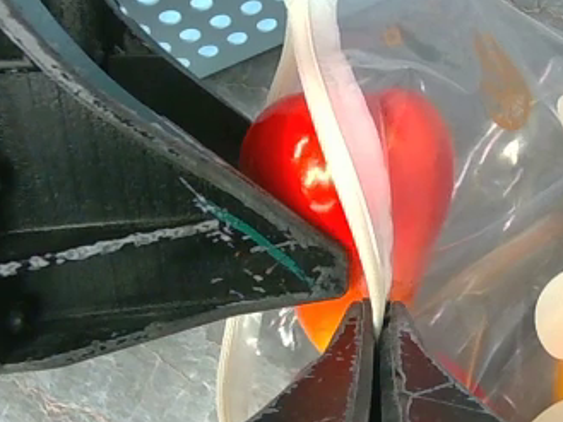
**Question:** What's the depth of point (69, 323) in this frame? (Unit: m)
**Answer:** 0.152

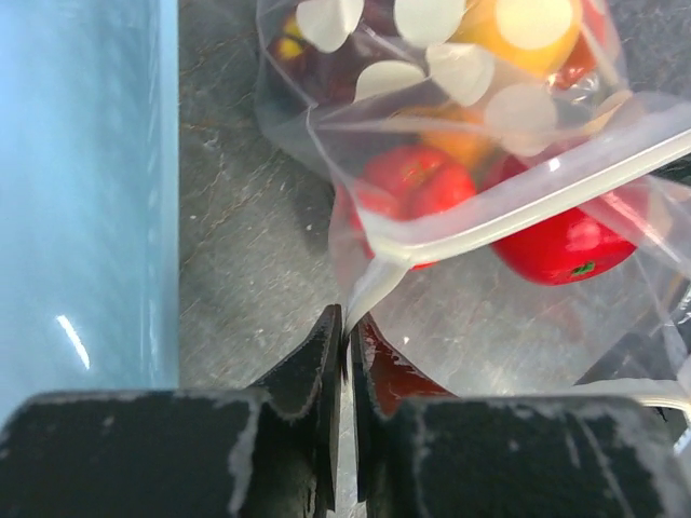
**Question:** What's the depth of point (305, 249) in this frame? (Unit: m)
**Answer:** 0.241

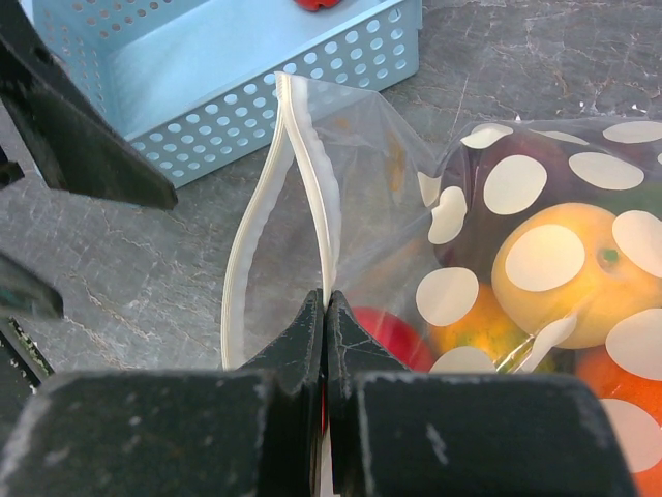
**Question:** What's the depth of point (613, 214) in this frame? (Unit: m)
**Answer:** 0.164

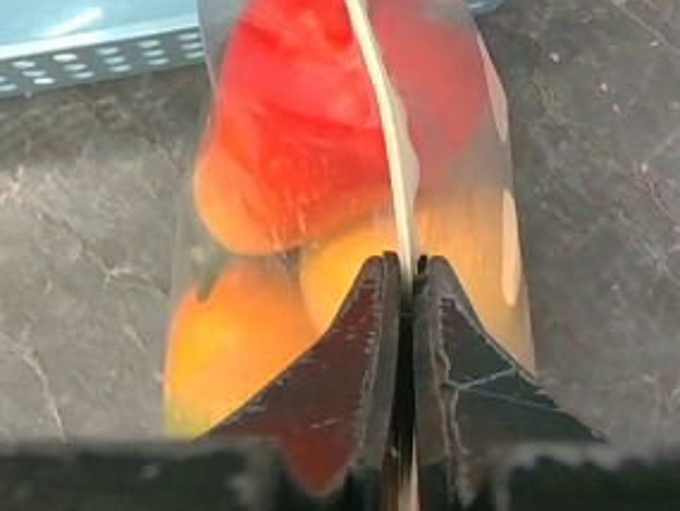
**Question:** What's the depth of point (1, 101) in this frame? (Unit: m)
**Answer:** 0.393

